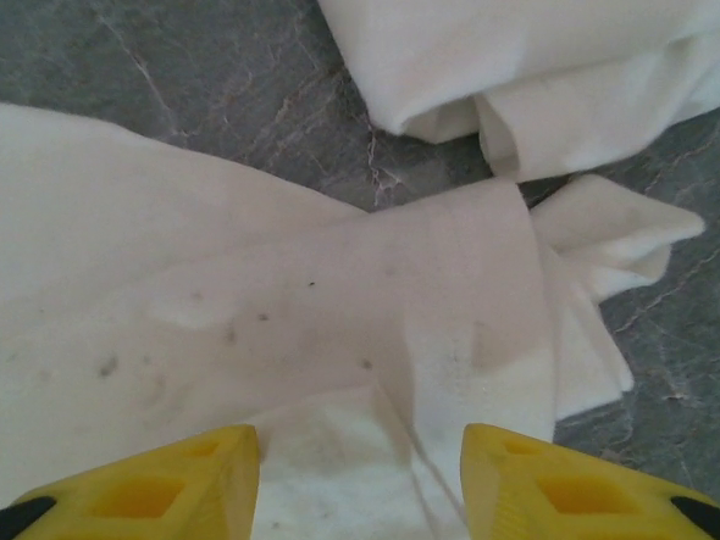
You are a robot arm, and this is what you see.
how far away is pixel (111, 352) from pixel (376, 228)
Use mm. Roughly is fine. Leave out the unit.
73

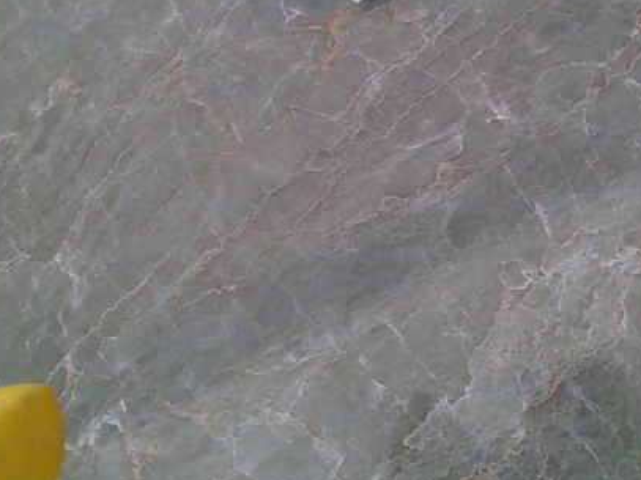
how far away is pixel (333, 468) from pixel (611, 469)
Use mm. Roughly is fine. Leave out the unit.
85

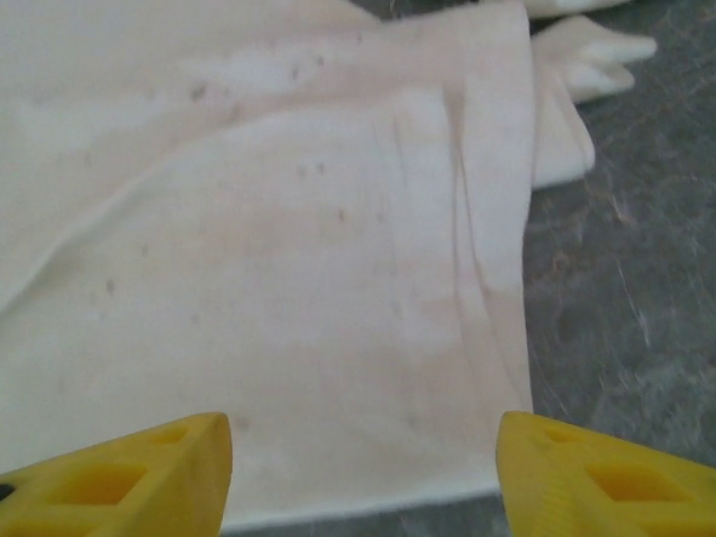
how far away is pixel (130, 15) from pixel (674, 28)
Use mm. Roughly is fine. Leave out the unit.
195

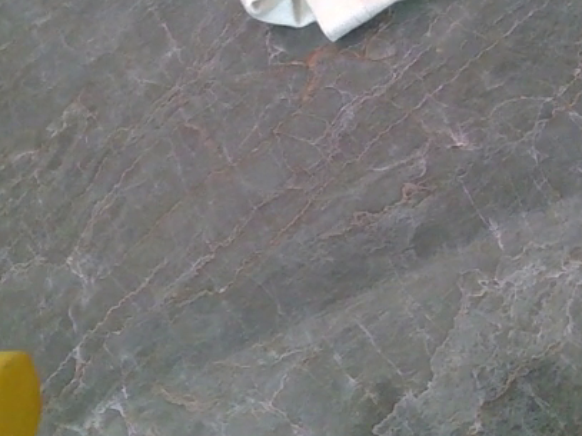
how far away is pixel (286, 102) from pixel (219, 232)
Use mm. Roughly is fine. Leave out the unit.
68

